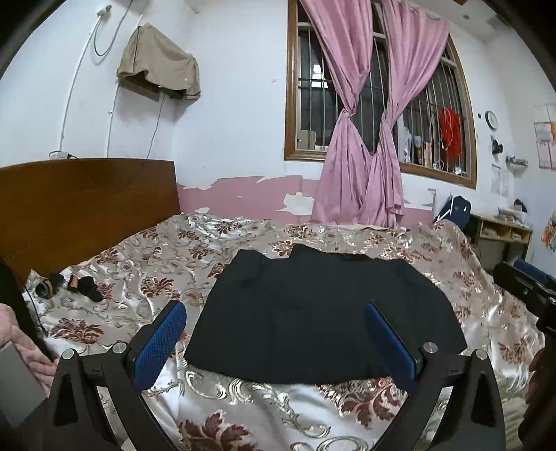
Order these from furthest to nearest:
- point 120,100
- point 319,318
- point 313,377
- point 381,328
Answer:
point 120,100 > point 319,318 > point 313,377 > point 381,328

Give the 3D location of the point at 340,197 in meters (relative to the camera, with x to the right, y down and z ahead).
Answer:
(0.453, -0.306, 1.392)

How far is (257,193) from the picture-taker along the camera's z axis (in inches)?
59.41

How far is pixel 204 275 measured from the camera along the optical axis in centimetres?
75.8

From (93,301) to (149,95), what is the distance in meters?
1.35

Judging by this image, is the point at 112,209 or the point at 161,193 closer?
the point at 112,209

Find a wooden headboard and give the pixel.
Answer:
(83, 205)

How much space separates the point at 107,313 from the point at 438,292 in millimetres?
842

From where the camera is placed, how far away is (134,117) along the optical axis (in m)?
0.96

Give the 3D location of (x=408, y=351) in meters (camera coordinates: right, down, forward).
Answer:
(0.052, 0.042, 0.063)

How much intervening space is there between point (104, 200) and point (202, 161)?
0.85 m

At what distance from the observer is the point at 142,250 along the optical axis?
2.939ft

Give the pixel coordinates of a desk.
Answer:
(500, 236)

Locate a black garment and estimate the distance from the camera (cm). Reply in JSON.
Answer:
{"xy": [323, 312], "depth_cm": 33.3}

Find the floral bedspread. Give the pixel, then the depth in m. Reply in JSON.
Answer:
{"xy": [243, 409], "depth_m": 0.238}

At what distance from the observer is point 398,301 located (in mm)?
353

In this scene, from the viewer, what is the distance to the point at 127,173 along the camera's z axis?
0.94 meters

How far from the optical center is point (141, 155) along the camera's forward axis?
43.44 inches

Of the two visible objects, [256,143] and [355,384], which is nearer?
[355,384]

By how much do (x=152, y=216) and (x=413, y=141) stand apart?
198.3 cm

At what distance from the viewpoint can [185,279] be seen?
0.71 meters
